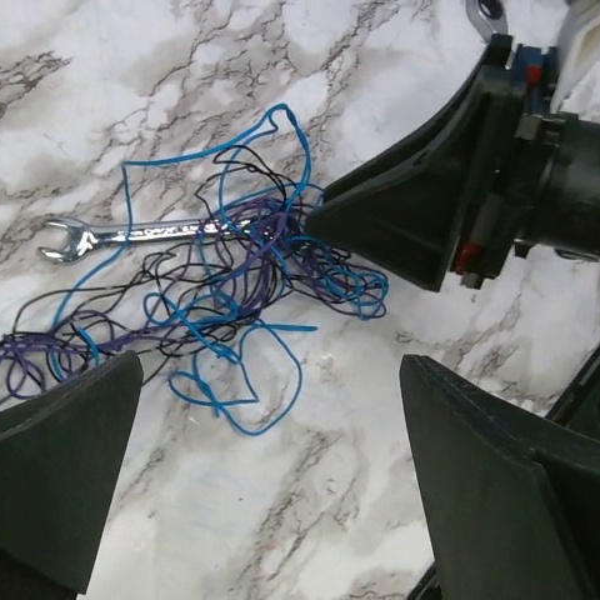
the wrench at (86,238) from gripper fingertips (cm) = 16.0
